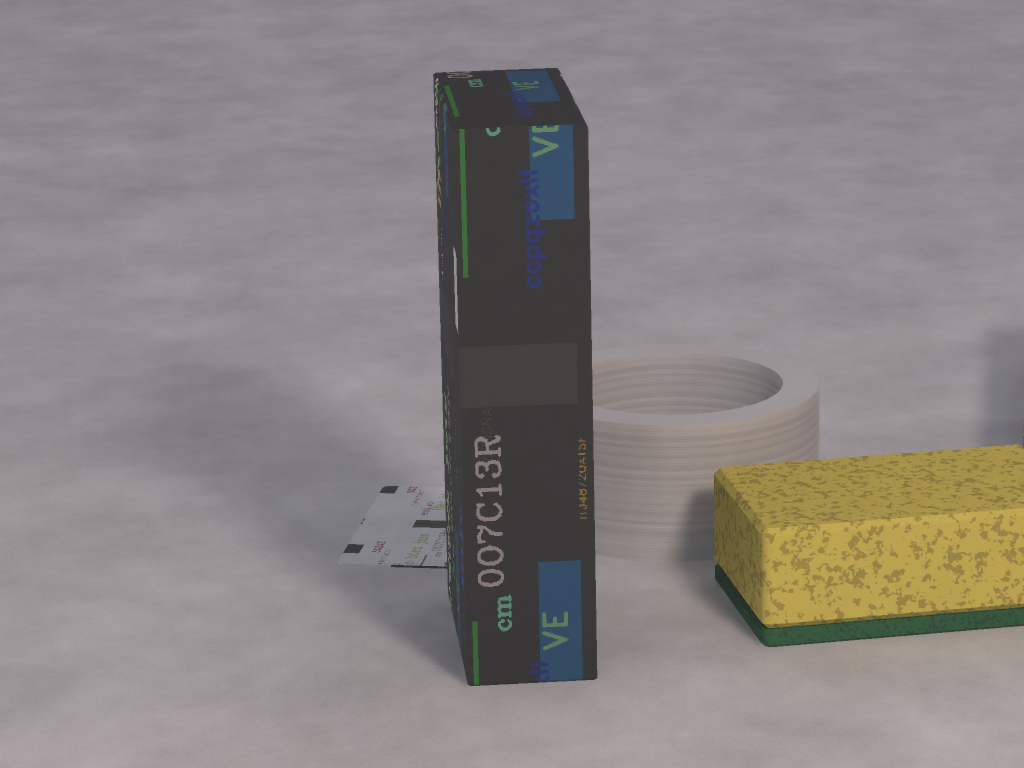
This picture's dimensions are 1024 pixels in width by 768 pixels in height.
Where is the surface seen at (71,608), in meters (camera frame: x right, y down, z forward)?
(-0.145, 0.074, 1.226)

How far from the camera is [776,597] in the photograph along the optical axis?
1.17m

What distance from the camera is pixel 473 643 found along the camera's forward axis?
1145mm

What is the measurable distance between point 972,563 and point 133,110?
897 millimetres

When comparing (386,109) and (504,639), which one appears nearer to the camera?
(504,639)

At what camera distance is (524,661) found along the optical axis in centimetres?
114.8

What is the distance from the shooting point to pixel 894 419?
141.0 centimetres

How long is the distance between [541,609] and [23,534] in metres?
0.24

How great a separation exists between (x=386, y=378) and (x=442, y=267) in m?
0.30

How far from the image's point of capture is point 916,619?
1182 millimetres

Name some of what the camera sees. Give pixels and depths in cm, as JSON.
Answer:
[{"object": "sponge", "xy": [873, 544], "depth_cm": 117.2}]

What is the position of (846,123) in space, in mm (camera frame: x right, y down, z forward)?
(171, -133, 1913)

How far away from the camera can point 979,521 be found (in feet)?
3.86

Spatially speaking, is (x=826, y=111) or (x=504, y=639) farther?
(x=826, y=111)

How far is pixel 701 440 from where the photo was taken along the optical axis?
1246 millimetres

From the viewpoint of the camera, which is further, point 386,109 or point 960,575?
point 386,109

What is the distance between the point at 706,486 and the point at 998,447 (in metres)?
0.10

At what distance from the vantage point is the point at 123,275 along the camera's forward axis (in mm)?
1645
